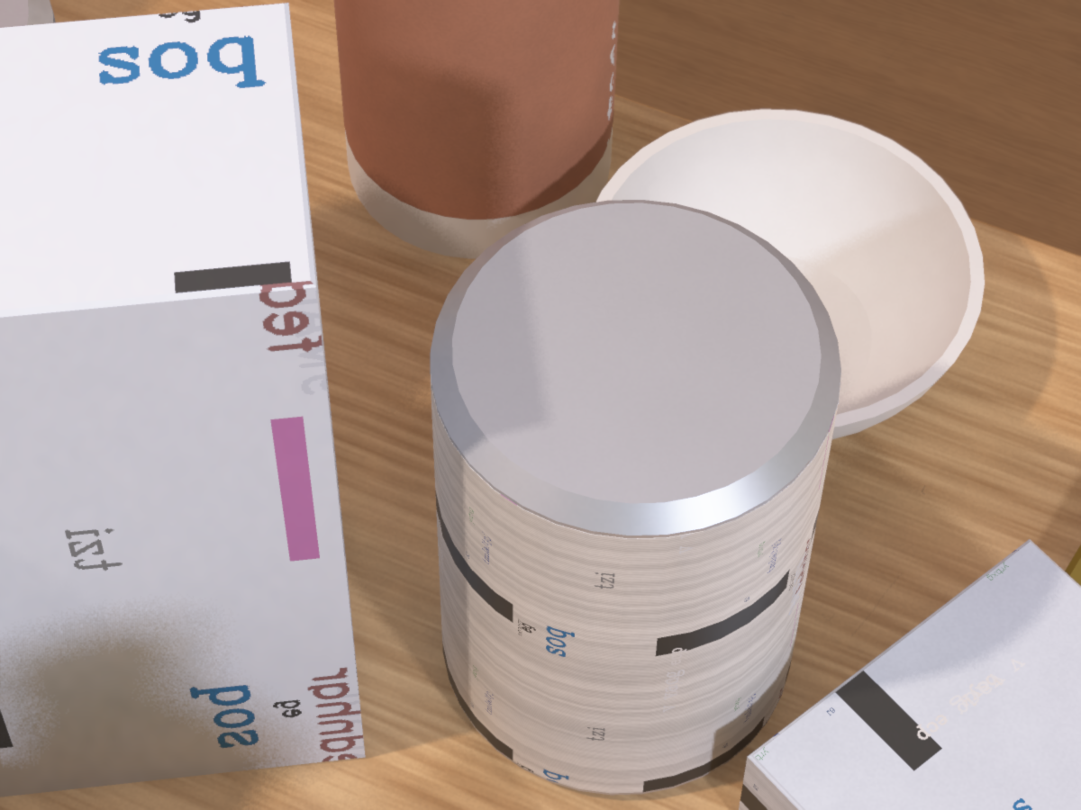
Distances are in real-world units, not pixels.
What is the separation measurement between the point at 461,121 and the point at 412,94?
0.041ft

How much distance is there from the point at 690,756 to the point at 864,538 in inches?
2.98

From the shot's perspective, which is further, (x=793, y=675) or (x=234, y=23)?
(x=793, y=675)

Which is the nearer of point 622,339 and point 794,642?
point 622,339

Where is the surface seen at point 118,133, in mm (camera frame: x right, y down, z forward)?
(-68, -44, 423)

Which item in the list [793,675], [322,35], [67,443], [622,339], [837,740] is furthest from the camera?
[322,35]

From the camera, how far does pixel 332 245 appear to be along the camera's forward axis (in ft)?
2.027

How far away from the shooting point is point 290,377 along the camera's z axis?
0.426 metres

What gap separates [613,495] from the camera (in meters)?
0.449

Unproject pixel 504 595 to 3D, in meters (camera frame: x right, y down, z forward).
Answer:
(-0.007, 0.035, 0.483)

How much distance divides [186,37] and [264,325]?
0.055 meters

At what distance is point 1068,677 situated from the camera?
0.521 metres

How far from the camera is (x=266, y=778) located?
1.770 ft

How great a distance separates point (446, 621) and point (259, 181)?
0.138 metres

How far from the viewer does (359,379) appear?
0.596 meters

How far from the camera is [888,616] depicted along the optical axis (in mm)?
562

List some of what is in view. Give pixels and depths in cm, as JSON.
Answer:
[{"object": "can", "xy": [627, 489], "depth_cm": 45.0}]

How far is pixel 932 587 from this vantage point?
1.859 feet
